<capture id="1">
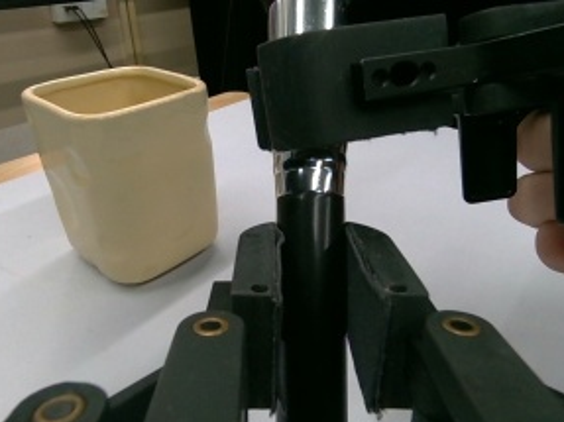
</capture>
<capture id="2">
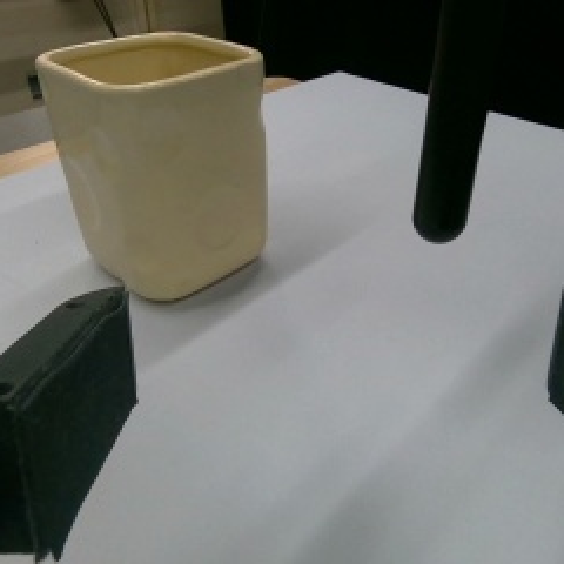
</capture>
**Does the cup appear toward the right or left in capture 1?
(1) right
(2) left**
(2) left

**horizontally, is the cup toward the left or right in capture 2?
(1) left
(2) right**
(1) left

